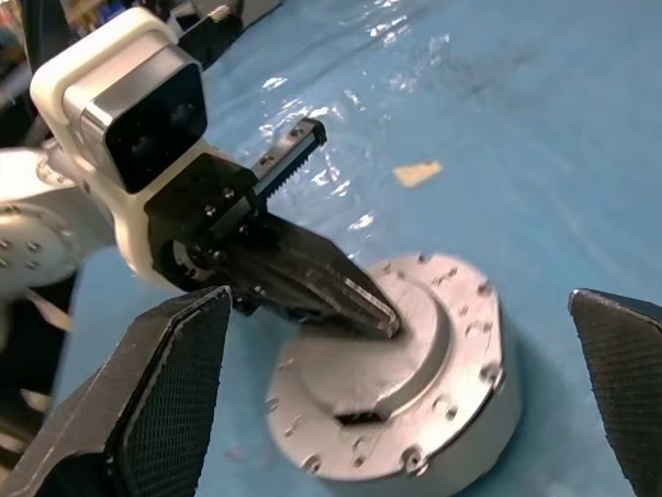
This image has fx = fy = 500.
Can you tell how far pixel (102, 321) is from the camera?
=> 36.4 centimetres.
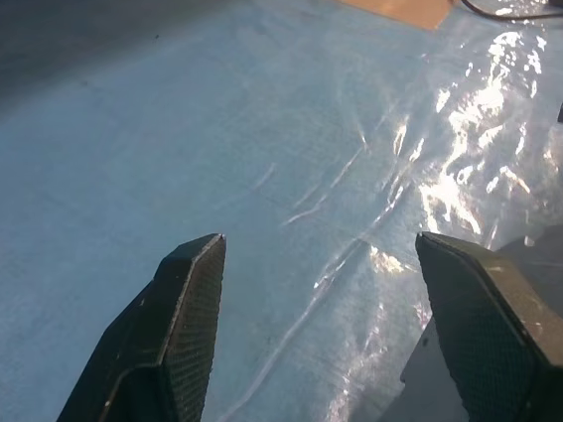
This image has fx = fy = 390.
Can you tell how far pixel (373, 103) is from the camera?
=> 31.6 centimetres.
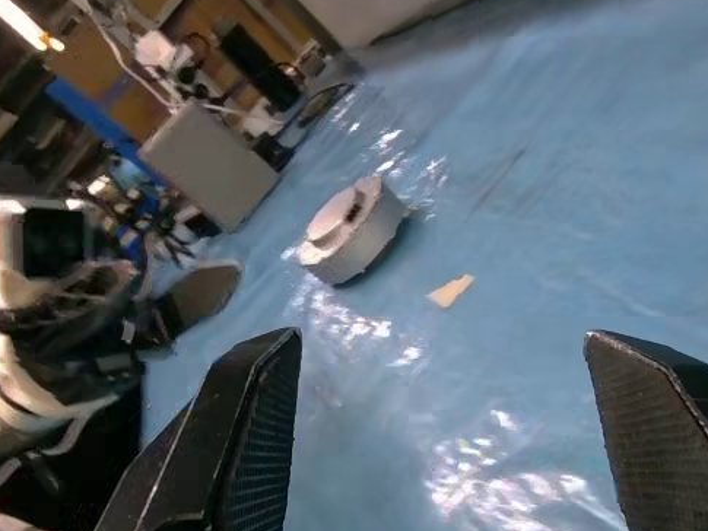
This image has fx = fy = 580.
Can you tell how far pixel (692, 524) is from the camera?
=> 6.7 centimetres.
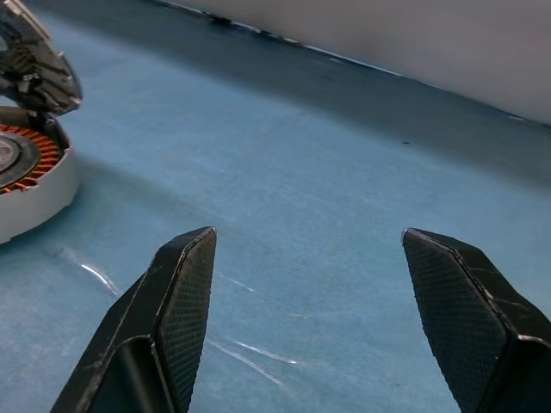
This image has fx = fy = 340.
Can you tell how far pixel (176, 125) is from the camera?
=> 29.4 centimetres.
